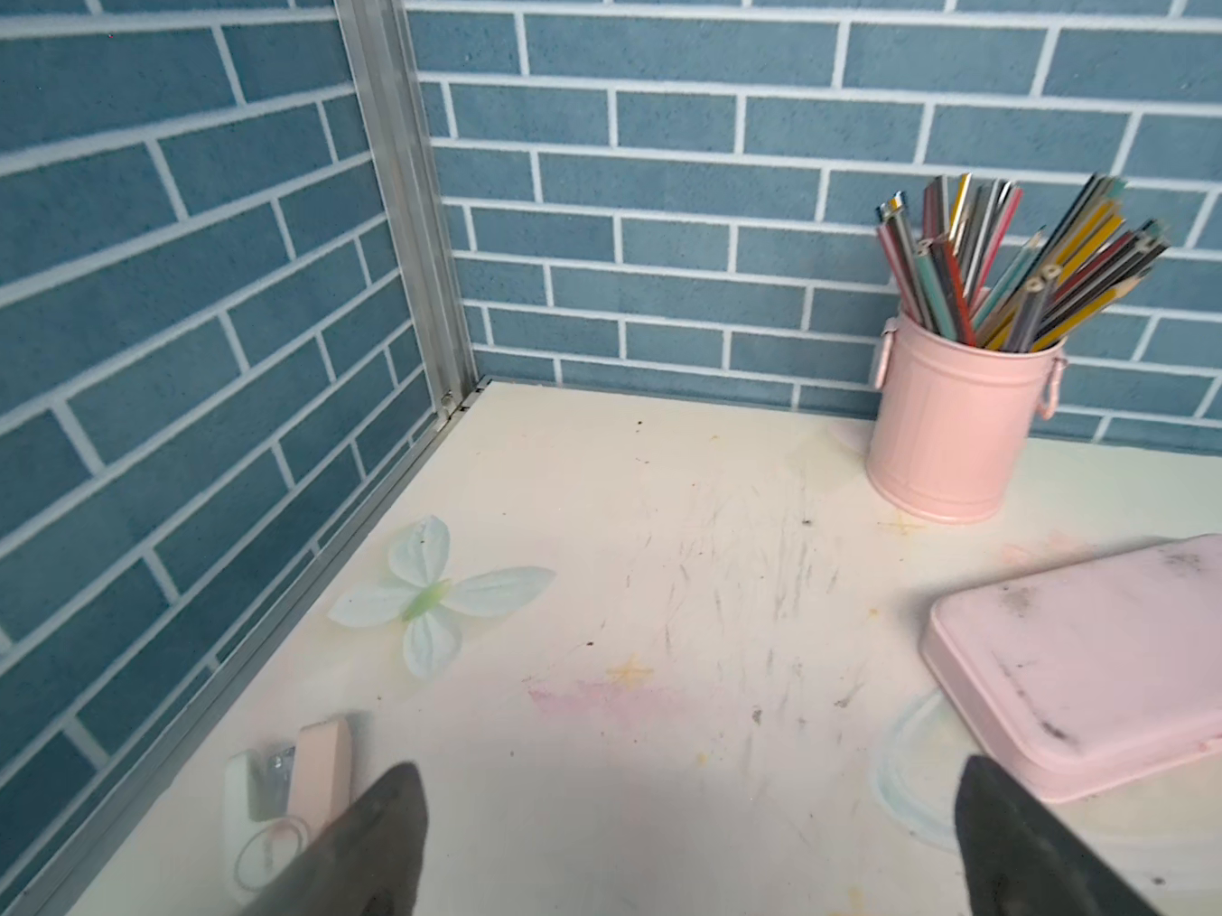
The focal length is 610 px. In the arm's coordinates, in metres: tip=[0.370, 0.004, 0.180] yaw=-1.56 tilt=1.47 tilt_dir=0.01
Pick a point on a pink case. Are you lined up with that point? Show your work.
Pink case: at (1145, 658)
Where the gripper would land if lowered straight down: below the picture
Gap right in the picture ≈ 0.223 m
Gap up in the picture ≈ 0.132 m
Picture right, in the arm's axes = (cos(yaw), sin(yaw)) = (cos(-1.56), sin(-1.56)) = (0.011, -1.000)
Picture up, in the arm's axes = (-sin(yaw), cos(yaw)) = (1.000, 0.011)
Move = gap right × picture right + gap up × picture up = 0.223 × (0.011, -1.000) + 0.132 × (1.000, 0.011) = (0.134, -0.222) m
New position = tip + move = (0.370, 0.004) + (0.134, -0.222) = (0.504, -0.218) m
Distance to move = √(0.134² + (-0.222)²) = 0.259 m
Lined up (within 0.02 m)? 0.259 ≥ 0.02, so no
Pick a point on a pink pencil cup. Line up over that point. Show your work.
Pink pencil cup: at (954, 424)
Where the gripper would land if lowered straight down: below the picture
Gap right in the picture ≈ 0.169 m
Gap up in the picture ≈ 0.255 m
Picture right, in the arm's axes = (cos(yaw), sin(yaw)) = (cos(-1.56), sin(-1.56)) = (0.011, -1.000)
Picture up, in the arm's axes = (-sin(yaw), cos(yaw)) = (1.000, 0.011)
Move = gap right × picture right + gap up × picture up = 0.169 × (0.011, -1.000) + 0.255 × (1.000, 0.011) = (0.257, -0.166) m
New position = tip + move = (0.370, 0.004) + (0.257, -0.166) = (0.627, -0.162) m
Distance to move = √(0.257² + (-0.166)²) = 0.306 m
Lined up before moving (within 0.02 m)? 0.306 ≥ 0.02, so no
